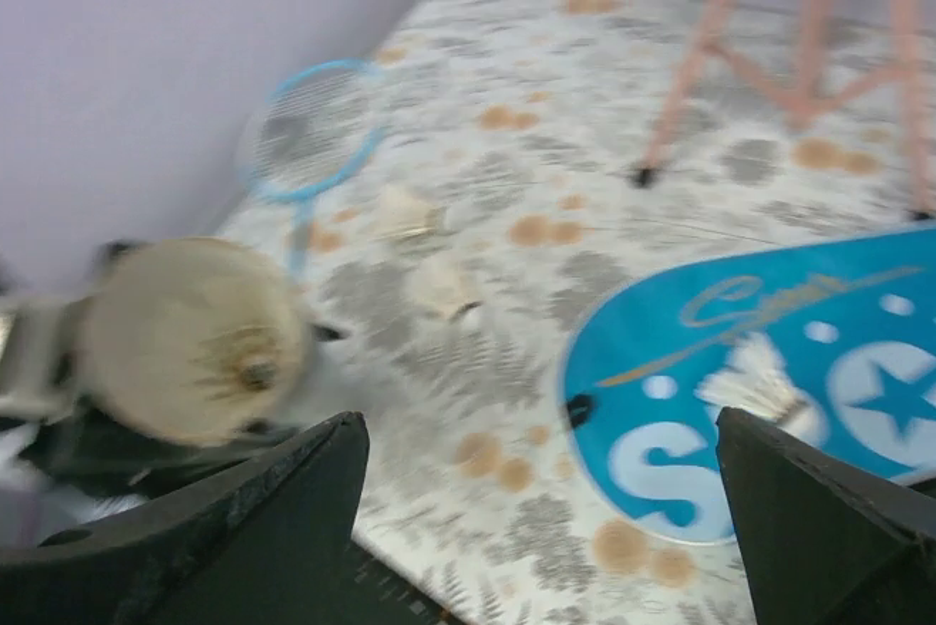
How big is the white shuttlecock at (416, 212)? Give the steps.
Actual size ≈ 6.7 cm
Endpoints: (379, 212), (443, 212)
Size in pixels = 443 - 379 = 64 px
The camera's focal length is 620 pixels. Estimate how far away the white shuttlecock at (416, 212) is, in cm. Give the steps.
Depth = focal length · actual size / size in pixels = 620 · 6.7 / 64 = 64.9 cm
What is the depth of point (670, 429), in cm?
48.9
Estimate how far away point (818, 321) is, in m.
0.50
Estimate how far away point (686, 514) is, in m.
0.45
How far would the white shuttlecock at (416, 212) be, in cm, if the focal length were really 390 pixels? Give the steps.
Depth = focal length · actual size / size in pixels = 390 · 6.7 / 64 = 40.8 cm
